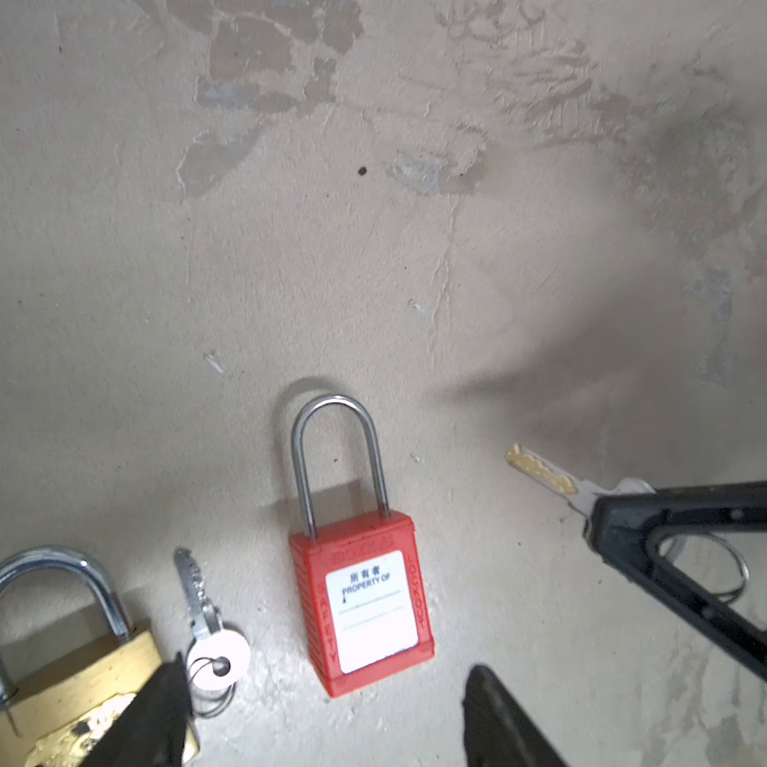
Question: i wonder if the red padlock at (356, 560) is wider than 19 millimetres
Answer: yes

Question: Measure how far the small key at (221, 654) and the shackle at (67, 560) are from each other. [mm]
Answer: The small key at (221, 654) and the shackle at (67, 560) are 56 millimetres apart.

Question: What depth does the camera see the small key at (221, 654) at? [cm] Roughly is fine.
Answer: The small key at (221, 654) sits 16 centimetres from the camera.

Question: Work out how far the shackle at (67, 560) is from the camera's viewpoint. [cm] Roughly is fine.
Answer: Looking through the camera, the shackle at (67, 560) is about 14 centimetres away.

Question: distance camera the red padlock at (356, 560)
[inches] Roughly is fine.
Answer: The camera sees the red padlock at (356, 560) at a depth of 6 inches.

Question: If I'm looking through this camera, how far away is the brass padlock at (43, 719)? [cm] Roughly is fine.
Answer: The camera is separated from the brass padlock at (43, 719) by 13 centimetres.

